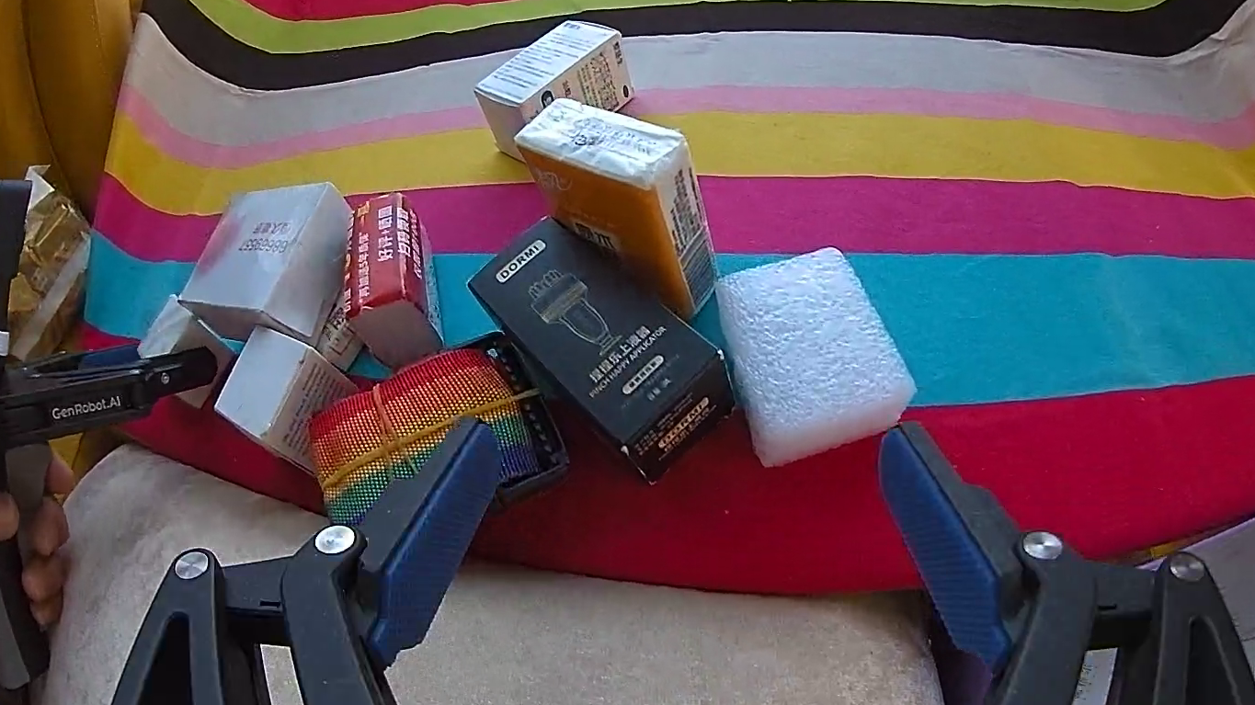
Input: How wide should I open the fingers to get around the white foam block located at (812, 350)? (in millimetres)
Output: 49 mm
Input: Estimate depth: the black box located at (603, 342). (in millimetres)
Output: 160 mm
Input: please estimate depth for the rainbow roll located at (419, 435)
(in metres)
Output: 0.152 m
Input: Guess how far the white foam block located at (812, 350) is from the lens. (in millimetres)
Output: 163 mm
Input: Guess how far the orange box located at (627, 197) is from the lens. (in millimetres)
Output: 154 mm
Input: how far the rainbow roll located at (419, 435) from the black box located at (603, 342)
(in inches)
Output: 2.5 in
